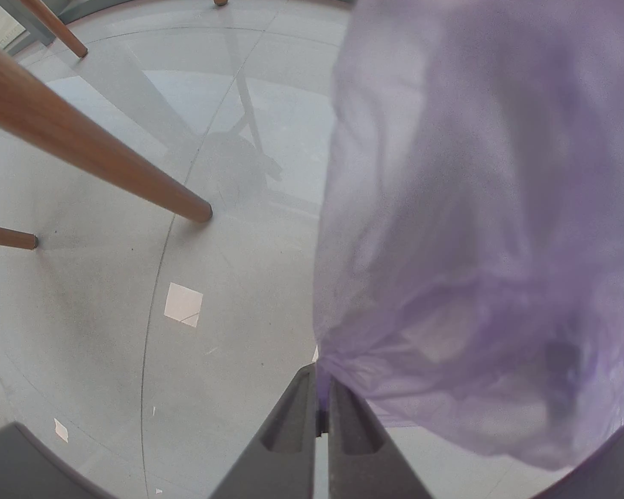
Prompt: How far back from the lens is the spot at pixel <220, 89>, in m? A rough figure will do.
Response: 0.31 m

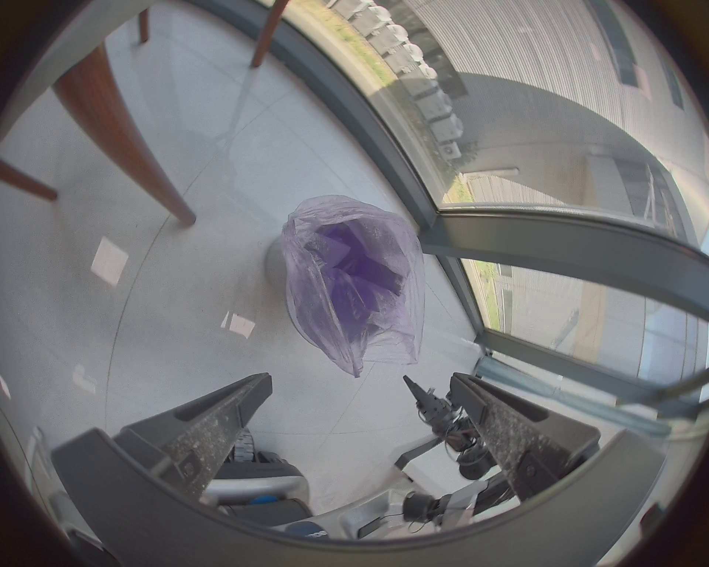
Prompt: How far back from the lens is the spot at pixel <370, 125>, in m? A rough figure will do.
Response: 0.44 m

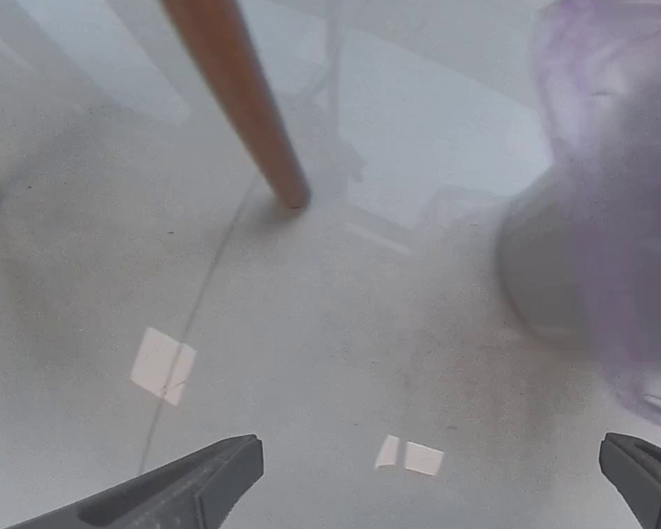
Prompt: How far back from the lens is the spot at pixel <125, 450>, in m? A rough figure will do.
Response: 0.29 m

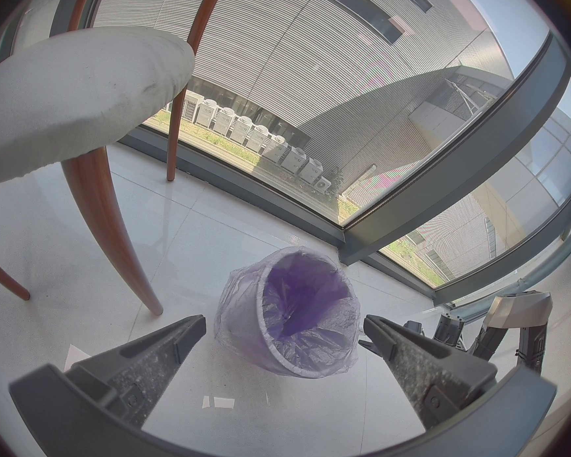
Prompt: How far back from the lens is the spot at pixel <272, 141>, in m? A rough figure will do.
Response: 0.55 m

